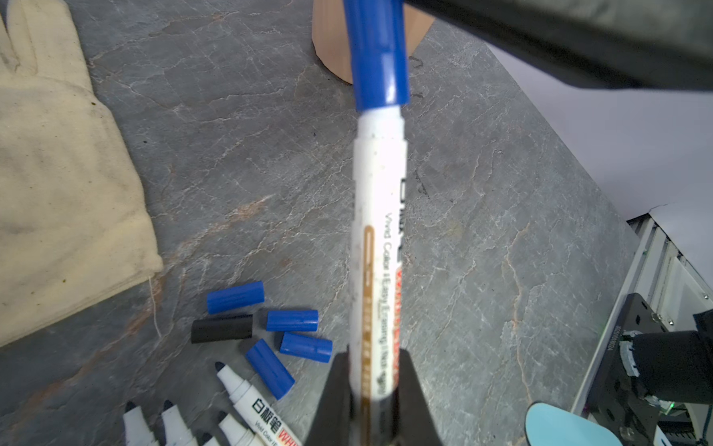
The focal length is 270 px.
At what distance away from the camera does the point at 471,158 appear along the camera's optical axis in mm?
348

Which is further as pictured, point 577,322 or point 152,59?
point 577,322

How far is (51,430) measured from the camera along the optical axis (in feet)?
0.467

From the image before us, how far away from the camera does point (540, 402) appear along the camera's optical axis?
0.243m

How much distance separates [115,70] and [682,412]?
2.185 feet

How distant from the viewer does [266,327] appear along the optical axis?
19.1 centimetres

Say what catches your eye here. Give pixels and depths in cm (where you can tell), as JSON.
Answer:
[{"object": "blue cap", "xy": [375, 49]}, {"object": "worktop", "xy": [496, 249], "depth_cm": 30.1}, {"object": "white pen", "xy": [378, 228]}, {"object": "tan plant pot", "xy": [330, 49], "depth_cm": 28.7}, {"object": "cream glove", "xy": [38, 186]}]

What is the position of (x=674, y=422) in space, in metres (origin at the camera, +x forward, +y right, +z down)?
(0.306, 0.370, 0.218)

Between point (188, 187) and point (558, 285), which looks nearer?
point (188, 187)

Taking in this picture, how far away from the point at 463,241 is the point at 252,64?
27.9 centimetres

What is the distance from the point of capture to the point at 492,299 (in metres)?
0.271

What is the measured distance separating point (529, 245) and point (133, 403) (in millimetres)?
379

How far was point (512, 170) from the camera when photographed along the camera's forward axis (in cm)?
37.2

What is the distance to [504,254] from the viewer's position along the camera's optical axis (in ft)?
0.992

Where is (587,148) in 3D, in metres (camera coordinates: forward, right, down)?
(0.464, 0.412, -0.125)

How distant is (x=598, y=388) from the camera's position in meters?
0.270

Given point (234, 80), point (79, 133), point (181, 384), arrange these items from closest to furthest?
point (181, 384) → point (79, 133) → point (234, 80)

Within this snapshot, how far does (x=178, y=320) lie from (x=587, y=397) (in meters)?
0.372
